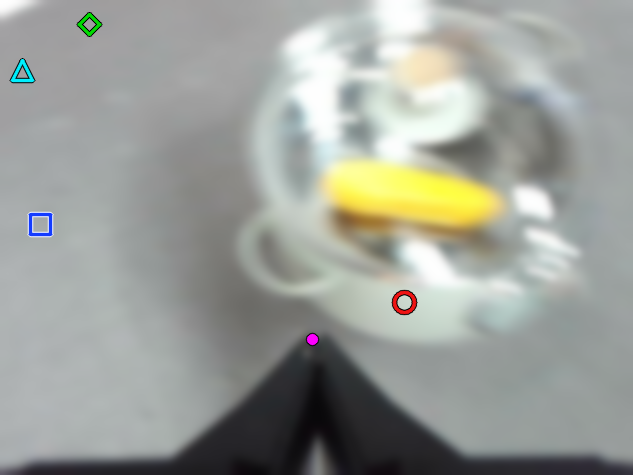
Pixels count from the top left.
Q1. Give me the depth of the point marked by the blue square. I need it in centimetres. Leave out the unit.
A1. 54.0

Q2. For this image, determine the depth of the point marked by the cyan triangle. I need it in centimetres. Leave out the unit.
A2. 63.6

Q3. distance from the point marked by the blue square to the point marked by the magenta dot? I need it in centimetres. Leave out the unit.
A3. 49.2

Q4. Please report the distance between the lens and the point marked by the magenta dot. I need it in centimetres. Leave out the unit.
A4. 13.0

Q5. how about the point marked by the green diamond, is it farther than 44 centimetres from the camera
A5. Yes

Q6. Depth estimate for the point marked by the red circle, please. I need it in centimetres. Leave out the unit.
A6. 36.3

